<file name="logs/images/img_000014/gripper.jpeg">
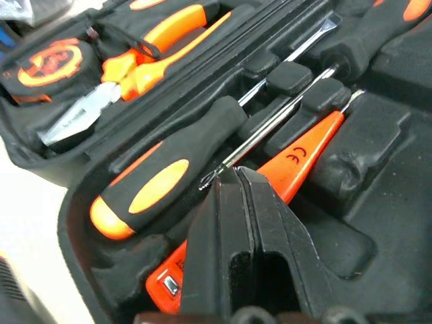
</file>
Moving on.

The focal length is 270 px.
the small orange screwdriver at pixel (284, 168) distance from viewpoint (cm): 10
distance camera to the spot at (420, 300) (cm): 8
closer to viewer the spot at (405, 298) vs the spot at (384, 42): spot at (405, 298)
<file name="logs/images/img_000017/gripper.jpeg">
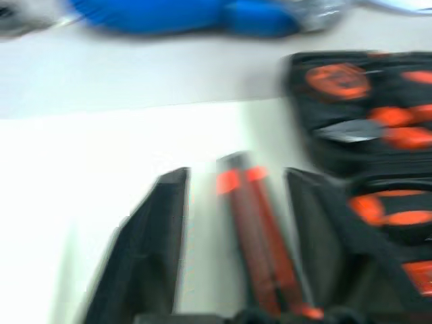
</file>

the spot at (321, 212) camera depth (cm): 7
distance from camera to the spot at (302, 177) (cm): 9
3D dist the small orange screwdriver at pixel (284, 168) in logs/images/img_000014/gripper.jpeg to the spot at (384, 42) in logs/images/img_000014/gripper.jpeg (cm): 9
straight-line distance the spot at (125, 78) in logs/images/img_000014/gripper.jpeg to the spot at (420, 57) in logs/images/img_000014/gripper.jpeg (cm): 15
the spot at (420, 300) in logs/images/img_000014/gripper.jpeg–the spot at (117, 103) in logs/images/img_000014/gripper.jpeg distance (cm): 15
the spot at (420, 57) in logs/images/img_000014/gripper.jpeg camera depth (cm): 12
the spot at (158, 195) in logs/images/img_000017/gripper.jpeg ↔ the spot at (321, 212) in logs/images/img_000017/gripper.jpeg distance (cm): 5
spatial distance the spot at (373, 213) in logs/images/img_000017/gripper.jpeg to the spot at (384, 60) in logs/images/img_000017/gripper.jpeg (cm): 16
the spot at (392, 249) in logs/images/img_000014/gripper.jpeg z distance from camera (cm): 9
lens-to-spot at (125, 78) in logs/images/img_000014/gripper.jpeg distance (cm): 14
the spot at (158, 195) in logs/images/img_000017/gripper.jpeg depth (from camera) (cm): 8
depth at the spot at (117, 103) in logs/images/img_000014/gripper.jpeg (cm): 14
